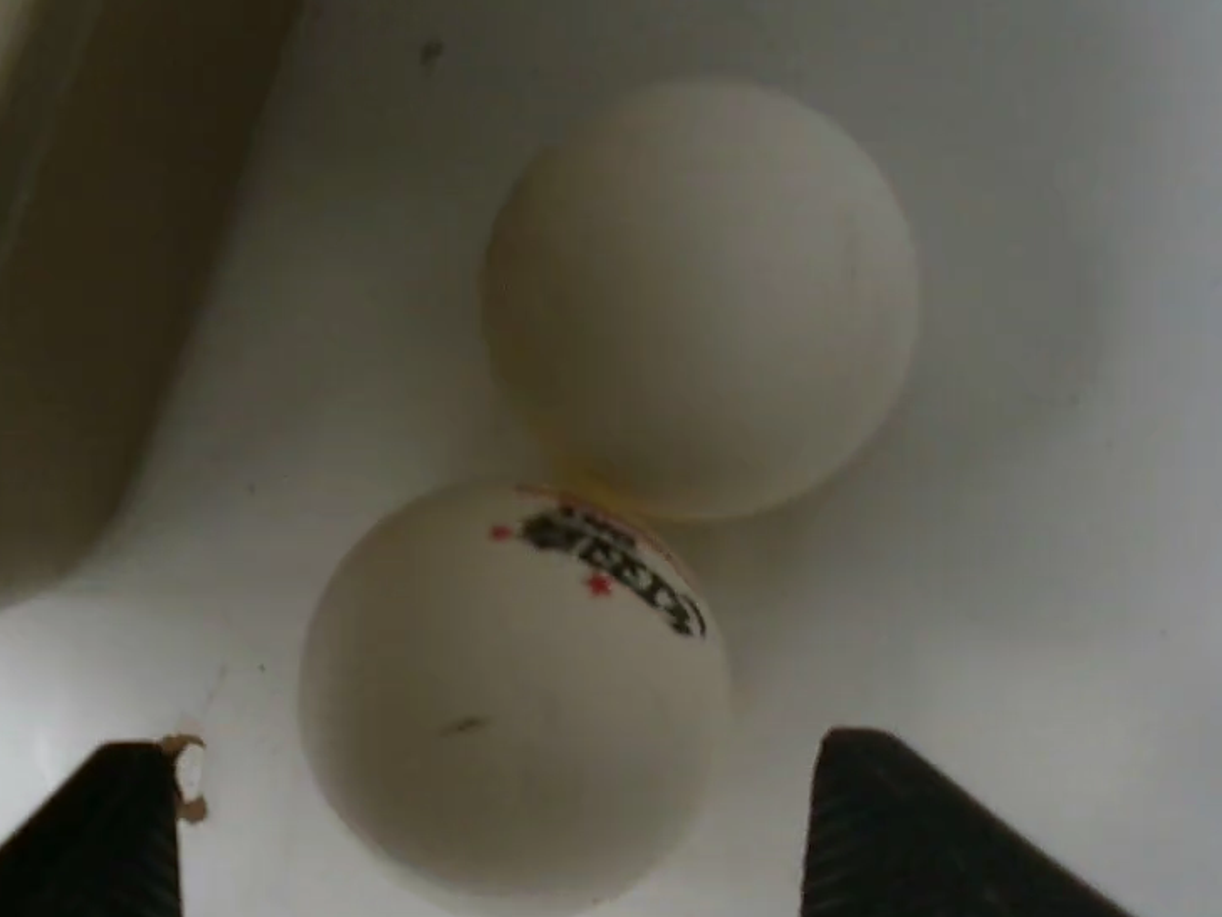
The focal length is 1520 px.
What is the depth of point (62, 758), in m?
0.178
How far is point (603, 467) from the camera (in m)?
0.137
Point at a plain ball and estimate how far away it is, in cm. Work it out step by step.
Pixel: (699, 282)
Opposite edges: (531, 426), (883, 174)
Size in pixels = sqrt((883 - 531)^2 + (426 - 174)^2) = 433 px
Actual size ≈ 3.8 cm
Depth = focal length * actual size / size in pixels = 1520 * 3.8 / 433 = 13.3 cm
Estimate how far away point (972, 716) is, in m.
0.153
